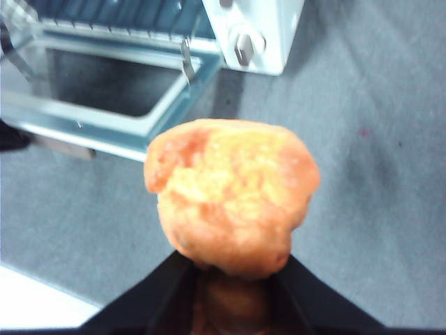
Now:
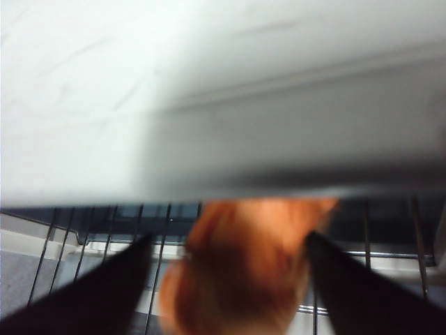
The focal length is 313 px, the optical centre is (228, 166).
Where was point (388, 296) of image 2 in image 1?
on the gripper
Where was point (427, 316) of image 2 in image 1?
on the gripper
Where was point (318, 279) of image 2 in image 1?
on the gripper
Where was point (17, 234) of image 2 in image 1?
out of view
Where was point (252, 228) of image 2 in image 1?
out of view
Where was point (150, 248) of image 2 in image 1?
on the gripper
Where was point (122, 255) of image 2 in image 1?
on the gripper
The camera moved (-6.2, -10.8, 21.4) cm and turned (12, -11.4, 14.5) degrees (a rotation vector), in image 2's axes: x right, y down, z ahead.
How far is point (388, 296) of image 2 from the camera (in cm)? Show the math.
Match in image 1: it moves with the camera, so can't triangulate
Estimated depth ≈ 7.6 cm
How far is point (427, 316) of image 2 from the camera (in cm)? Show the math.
Match in image 1: it moves with the camera, so can't triangulate
Estimated depth ≈ 6.8 cm
